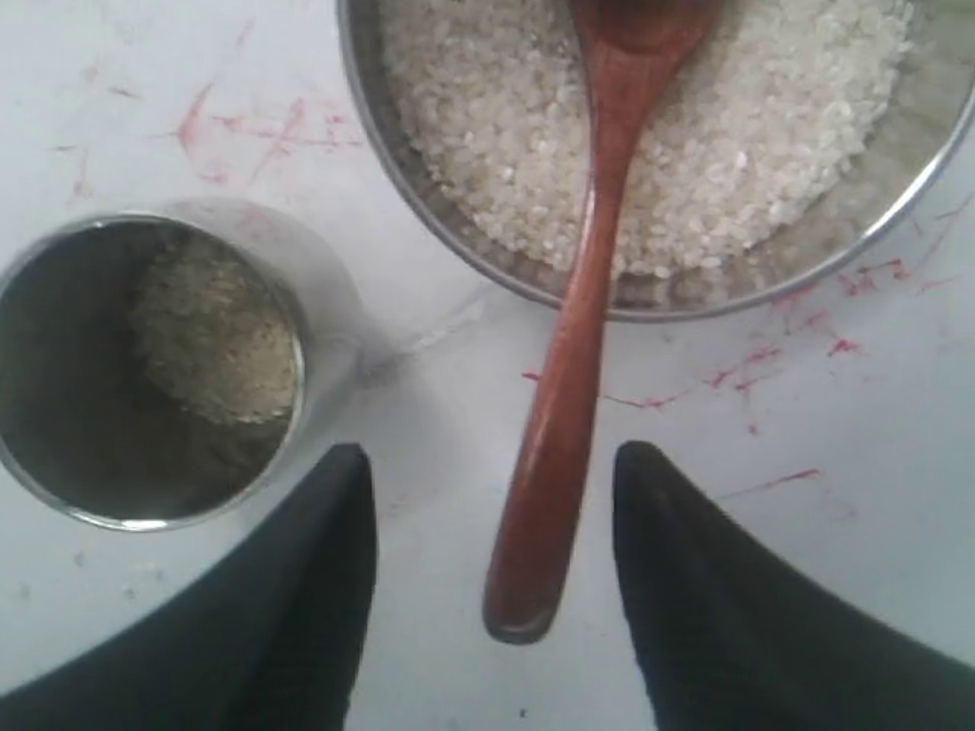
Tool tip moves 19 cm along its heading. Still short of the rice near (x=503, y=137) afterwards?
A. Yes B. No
B
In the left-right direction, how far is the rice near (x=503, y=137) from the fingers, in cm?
0.6 cm to the right.
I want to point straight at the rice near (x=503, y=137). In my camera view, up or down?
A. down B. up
B
